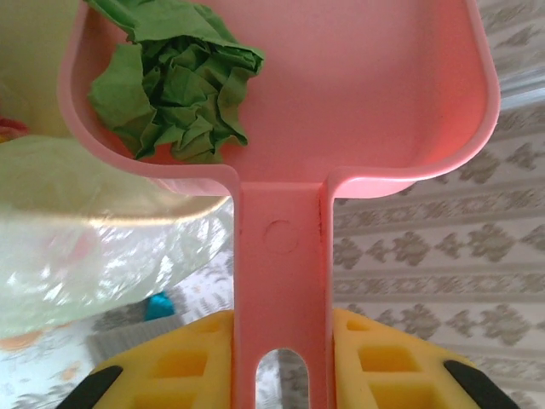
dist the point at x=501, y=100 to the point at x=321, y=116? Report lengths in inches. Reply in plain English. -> Best guess: 23.8 inches.
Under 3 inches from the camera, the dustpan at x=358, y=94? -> no
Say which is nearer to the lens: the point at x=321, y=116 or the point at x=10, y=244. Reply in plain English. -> It looks like the point at x=10, y=244 is nearer.
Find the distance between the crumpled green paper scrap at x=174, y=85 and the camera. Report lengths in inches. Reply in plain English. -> Approximately 4.5 inches.
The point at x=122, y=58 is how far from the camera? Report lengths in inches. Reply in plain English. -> It's 4.2 inches away.
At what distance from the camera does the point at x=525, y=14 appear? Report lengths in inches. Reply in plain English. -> I'd say 16.0 inches.
